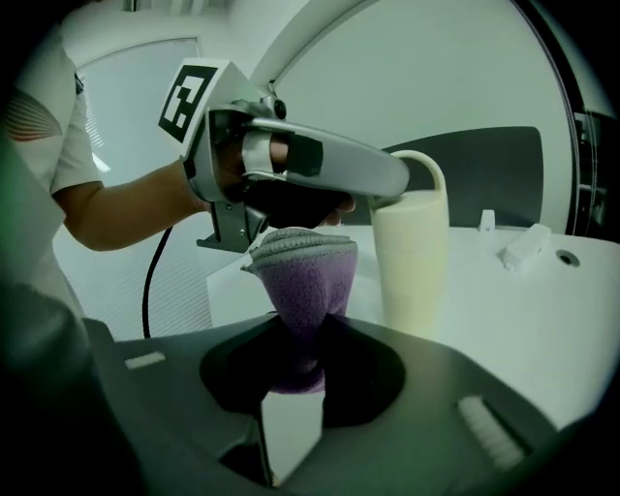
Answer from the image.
What's the straight distance from the purple cloth @ (305,271) over to point (393,178) (cm)? 7.7
How far off is the purple cloth @ (305,271) from whoever took this picture (cm)? 8.5
When you look at this photo, can you tell me which of the two, point (184,224) or point (302,252), is positioned farther away from the camera that took it? point (184,224)
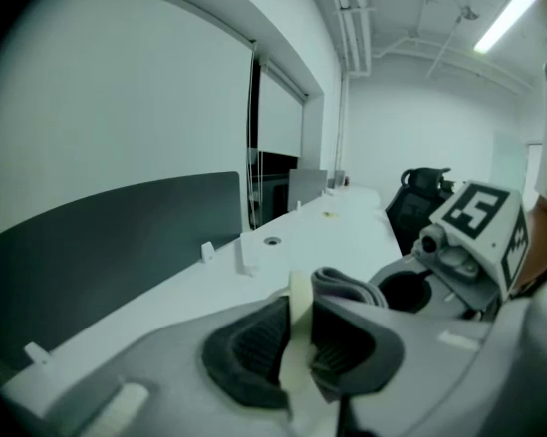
What's the straight distance from the cloth @ (352,287) over to point (362,150) (cm)? 282.0
How far off is the cloth @ (352,287) from whoever took this picture (cm)? 9.2
When you look at this photo, can you tell me which of the two, point (316,143) or point (362,150), is positioned farther away from the camera that took it? point (362,150)
